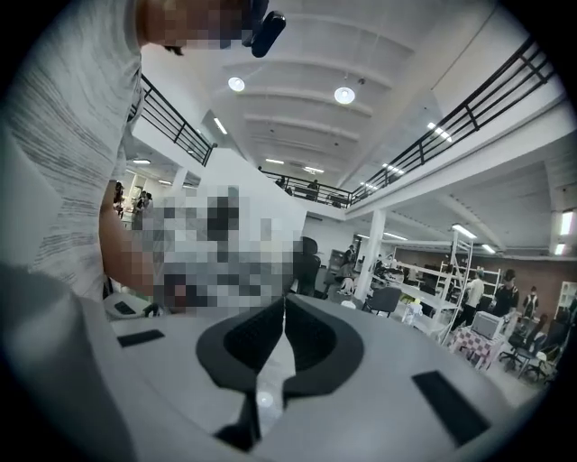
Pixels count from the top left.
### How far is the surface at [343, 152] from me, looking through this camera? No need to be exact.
5.3 metres

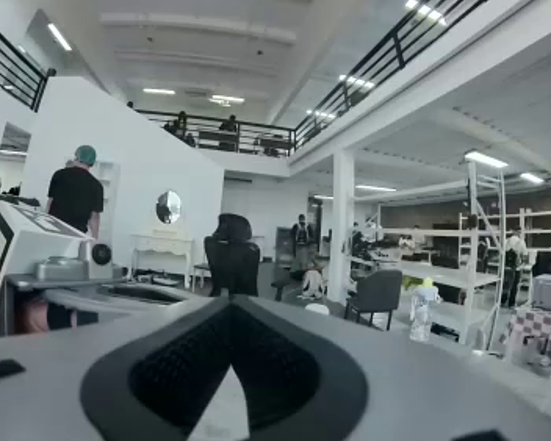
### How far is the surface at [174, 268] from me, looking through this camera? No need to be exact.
3.7 metres

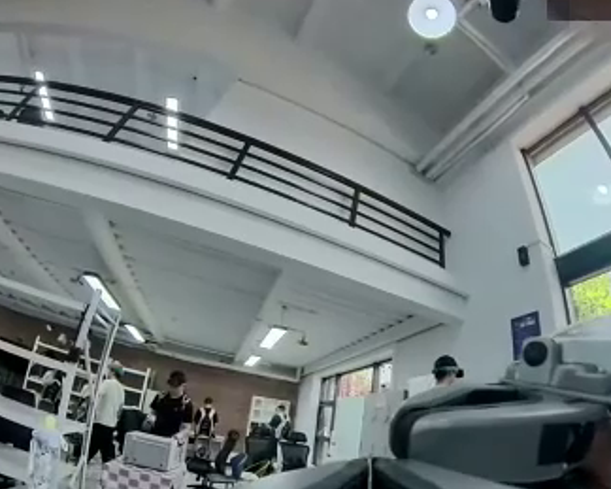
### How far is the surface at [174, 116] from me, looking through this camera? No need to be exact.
3.0 metres

